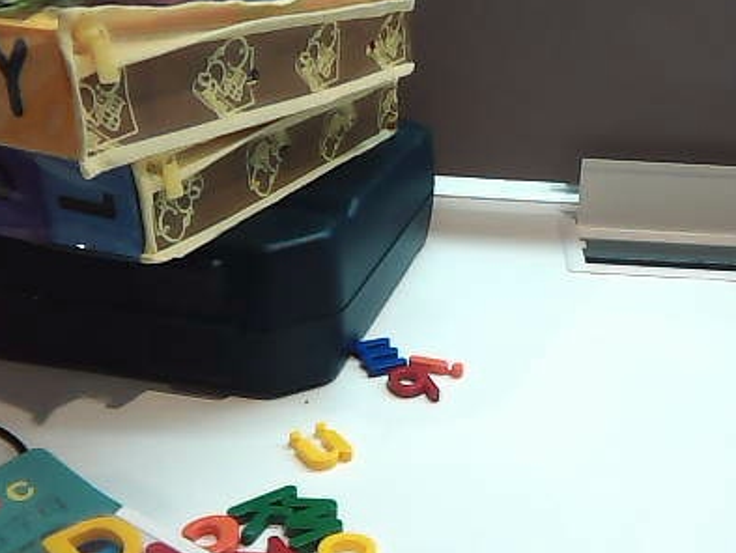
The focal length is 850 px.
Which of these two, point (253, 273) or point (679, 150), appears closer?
point (253, 273)

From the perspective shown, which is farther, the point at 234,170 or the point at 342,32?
the point at 342,32

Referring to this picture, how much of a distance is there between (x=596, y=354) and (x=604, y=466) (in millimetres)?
110

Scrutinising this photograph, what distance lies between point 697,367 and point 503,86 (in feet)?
0.994

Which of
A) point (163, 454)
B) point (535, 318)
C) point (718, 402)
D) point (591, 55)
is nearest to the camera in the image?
point (163, 454)

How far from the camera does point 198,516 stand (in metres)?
0.370

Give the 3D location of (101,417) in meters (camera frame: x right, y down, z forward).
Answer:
(-0.131, 0.070, 0.439)

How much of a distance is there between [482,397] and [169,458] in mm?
160

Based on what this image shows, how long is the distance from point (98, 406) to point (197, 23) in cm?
19.9

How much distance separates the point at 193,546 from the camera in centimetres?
30.4

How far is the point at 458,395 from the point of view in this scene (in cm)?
45.2

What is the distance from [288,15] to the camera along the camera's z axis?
16.61 inches

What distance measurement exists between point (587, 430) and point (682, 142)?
0.353 m

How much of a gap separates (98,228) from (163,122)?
0.192ft

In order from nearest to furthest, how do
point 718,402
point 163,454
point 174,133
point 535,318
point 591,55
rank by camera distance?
point 174,133 → point 163,454 → point 718,402 → point 535,318 → point 591,55

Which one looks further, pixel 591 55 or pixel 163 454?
pixel 591 55

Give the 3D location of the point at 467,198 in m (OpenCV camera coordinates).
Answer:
(0.087, -0.068, 0.740)

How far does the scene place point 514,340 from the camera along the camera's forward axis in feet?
1.662

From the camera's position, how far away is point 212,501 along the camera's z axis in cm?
37.9

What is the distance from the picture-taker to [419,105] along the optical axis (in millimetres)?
699

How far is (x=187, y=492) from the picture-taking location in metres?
0.385

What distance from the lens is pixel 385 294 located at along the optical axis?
0.538 m

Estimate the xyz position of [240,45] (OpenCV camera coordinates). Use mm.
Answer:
(-57, -104, 399)
